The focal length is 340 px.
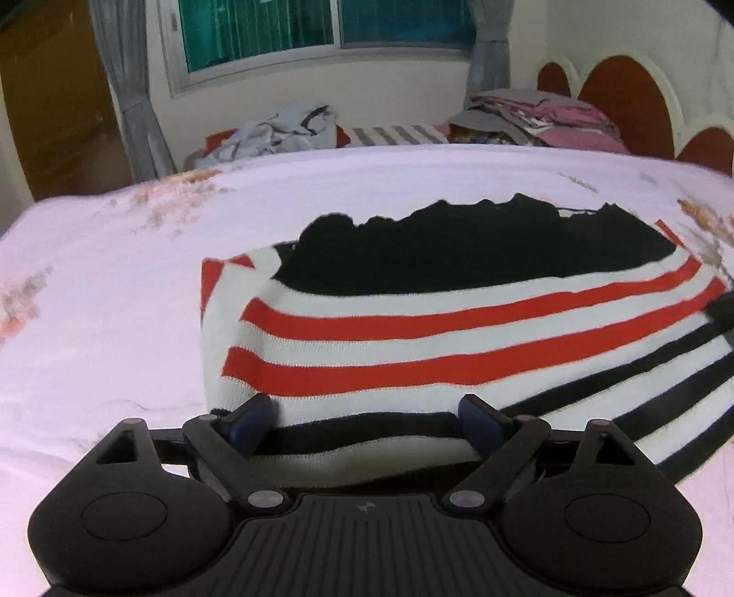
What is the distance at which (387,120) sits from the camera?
1.584 metres

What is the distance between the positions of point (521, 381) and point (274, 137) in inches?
48.08

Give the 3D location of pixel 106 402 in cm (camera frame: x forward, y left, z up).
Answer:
(16.3, 16.4, -5.4)

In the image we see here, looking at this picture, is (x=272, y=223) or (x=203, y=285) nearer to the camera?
(x=203, y=285)

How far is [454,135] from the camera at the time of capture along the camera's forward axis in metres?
1.303

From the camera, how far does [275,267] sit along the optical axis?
0.777 ft

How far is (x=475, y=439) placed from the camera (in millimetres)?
119

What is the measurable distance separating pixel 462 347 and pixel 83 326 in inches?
11.21

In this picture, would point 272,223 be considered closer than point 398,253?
No

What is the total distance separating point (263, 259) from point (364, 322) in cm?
10.6

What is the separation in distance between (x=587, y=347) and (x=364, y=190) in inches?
10.35

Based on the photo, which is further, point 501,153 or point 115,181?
point 115,181

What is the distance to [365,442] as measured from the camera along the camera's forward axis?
141mm

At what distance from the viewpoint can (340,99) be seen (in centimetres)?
147.8

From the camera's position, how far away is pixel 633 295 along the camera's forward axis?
0.659ft

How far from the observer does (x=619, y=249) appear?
0.250 m

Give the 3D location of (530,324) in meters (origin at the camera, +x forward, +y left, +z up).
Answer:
(0.185, -0.095, -0.005)

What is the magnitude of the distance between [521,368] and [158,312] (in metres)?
0.241

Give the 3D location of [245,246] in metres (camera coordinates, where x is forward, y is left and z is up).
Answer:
(0.273, 0.104, 0.059)

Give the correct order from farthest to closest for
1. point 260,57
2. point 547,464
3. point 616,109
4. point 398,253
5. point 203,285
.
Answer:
point 260,57
point 616,109
point 398,253
point 203,285
point 547,464

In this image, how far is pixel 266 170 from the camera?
1.317 feet

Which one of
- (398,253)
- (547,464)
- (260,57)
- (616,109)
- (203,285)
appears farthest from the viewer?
(260,57)

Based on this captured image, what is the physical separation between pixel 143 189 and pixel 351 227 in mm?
351
